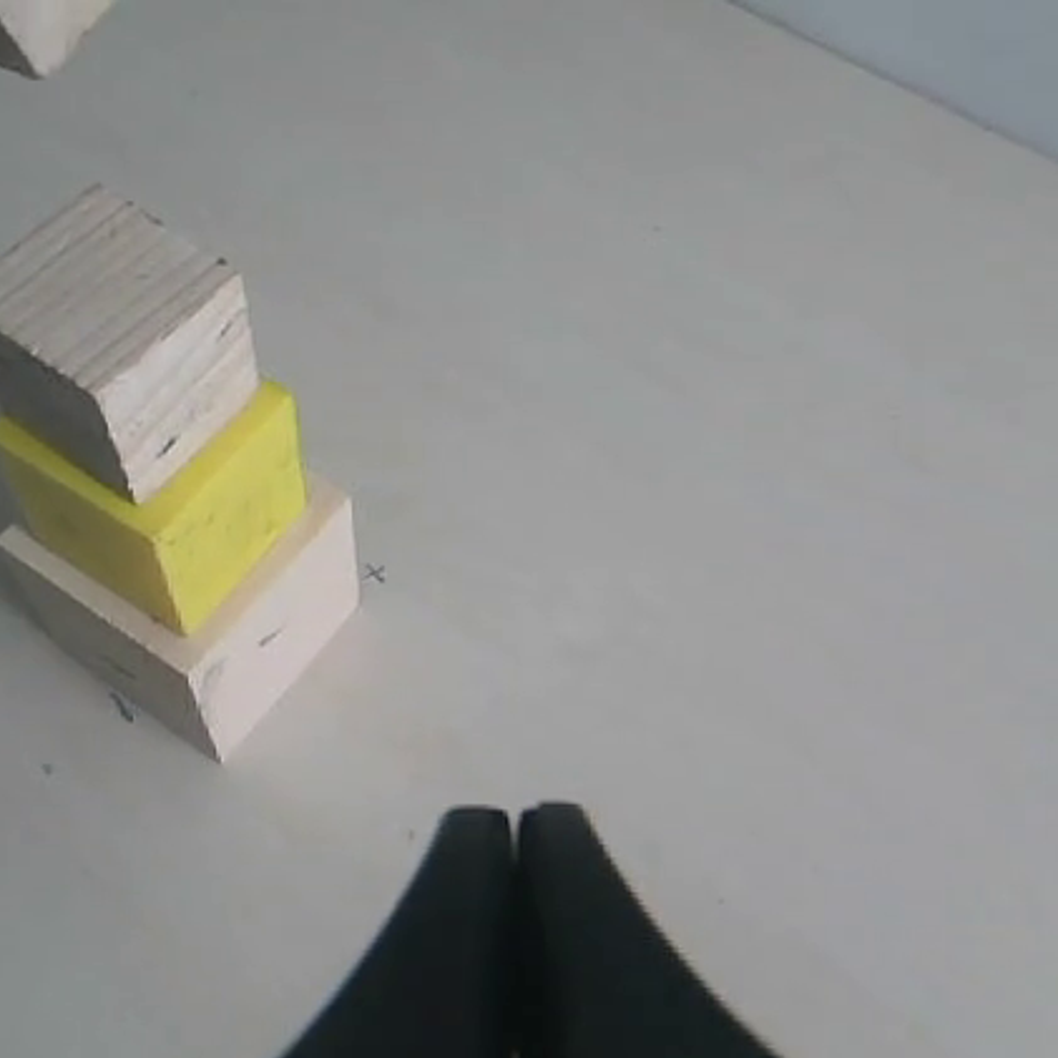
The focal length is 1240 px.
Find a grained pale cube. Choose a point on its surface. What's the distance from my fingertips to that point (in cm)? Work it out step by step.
Where the fingertips would meet: at (514, 903), depth ≈ 12.0 cm
Grained pale cube: at (109, 327), depth ≈ 30.1 cm
Ahead = object depth - fingertip depth = 30.1 - 12.0 = 18.1 cm
Right of the fingertips ≈ -9.6 cm
Down from the fingertips ≈ -8.9 cm
Distance = √(ahead² + right² + down²) = √(18.1² + (-9.6)² + (-8.9)²) = 22.3 cm
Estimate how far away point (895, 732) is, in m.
0.469
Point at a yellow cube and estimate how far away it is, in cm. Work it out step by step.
Location: (177, 551)
Edge pixels: (32, 534), (304, 498)
Size in the image = √((304 - 32)² + (534 - 498)²) = 274 px
Physical size ≈ 8.3 cm
Depth = focal length × physical size / size in the image = 1240 × 8.3 / 274 = 37.6 cm
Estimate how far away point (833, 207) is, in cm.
60.5
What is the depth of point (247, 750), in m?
0.452
